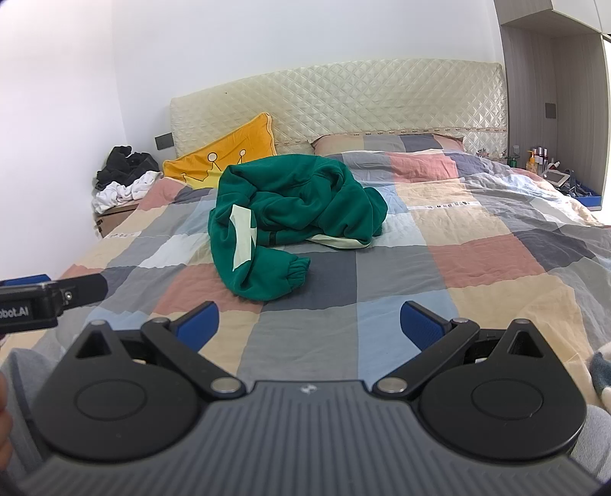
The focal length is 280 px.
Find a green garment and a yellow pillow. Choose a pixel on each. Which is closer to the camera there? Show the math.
Green garment: pixel (290, 213), depth ≈ 67.2 cm
Yellow pillow: pixel (225, 156), depth ≈ 127.3 cm
Compare the depths: 67.2 < 127.3
Answer: green garment
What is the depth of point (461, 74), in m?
1.099
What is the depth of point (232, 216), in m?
0.643
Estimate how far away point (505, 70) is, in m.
1.045
